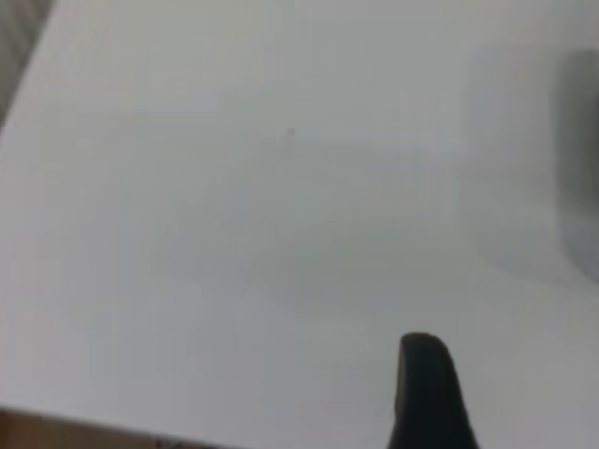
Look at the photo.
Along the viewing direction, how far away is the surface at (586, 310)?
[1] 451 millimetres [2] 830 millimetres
1

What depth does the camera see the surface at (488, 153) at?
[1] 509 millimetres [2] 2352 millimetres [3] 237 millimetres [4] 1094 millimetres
1

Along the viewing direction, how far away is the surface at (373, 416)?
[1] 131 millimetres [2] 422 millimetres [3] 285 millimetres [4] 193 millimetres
2

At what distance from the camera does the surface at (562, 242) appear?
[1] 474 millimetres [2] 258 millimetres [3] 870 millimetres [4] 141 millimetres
1

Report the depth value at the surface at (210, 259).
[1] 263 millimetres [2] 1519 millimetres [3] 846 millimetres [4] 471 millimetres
4

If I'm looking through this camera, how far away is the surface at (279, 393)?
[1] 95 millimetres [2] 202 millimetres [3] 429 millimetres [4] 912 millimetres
3

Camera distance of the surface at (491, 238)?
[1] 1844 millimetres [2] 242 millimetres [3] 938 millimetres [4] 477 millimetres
4

